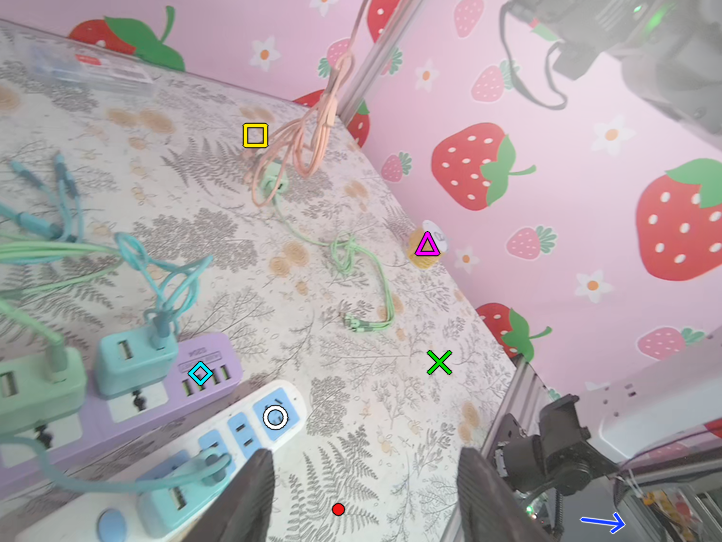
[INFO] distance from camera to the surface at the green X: 53 centimetres
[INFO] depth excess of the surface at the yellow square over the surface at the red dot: 26 centimetres
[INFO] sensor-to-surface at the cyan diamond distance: 27 centimetres
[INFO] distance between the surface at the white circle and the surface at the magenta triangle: 42 centimetres
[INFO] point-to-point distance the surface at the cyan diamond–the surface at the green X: 37 centimetres
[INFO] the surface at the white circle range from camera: 29 centimetres
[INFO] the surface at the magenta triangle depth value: 62 centimetres
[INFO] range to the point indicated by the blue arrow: 59 centimetres
